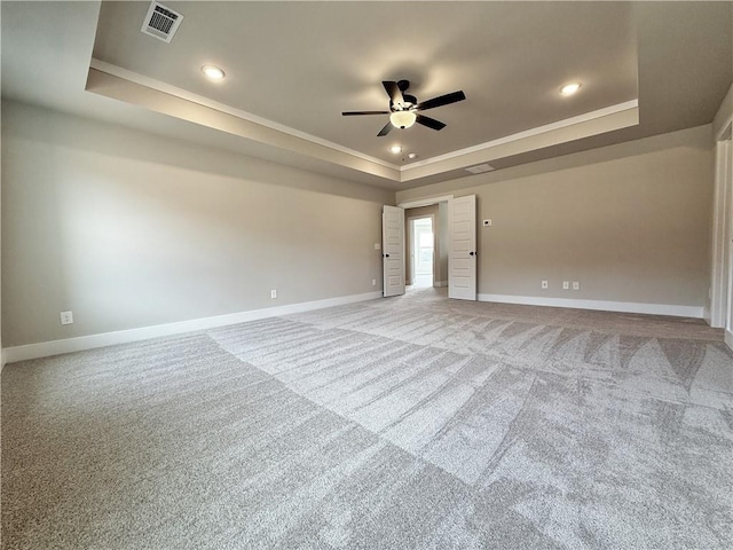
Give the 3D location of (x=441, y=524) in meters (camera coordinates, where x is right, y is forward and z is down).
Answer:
(0.27, 1.01, 0.89)

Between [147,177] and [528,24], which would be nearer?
[528,24]

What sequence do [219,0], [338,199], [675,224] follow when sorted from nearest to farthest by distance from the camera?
[219,0] < [675,224] < [338,199]

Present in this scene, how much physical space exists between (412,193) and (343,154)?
2.38 metres

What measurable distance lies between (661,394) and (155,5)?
4477 millimetres

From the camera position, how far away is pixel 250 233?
443 cm

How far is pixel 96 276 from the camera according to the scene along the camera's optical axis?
3.21 m

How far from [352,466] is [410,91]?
3.60 metres

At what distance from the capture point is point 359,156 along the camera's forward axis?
513cm

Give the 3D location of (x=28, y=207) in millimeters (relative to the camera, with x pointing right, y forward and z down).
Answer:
(-3417, 2848, -676)

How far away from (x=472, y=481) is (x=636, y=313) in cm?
471

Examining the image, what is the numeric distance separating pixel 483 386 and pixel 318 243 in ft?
13.1

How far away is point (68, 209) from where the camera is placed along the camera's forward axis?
3.04 metres

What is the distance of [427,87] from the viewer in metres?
3.16

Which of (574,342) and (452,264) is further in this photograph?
(452,264)

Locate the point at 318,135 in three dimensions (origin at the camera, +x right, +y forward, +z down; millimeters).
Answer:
(-729, 4324, -2134)

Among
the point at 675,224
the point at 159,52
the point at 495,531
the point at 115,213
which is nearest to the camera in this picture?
the point at 495,531

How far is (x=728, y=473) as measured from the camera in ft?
3.98

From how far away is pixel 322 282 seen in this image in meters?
5.45

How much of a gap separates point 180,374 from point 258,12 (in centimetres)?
296

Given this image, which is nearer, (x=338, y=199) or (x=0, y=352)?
(x=0, y=352)

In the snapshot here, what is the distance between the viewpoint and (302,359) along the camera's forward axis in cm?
269

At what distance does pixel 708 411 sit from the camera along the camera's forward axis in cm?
166
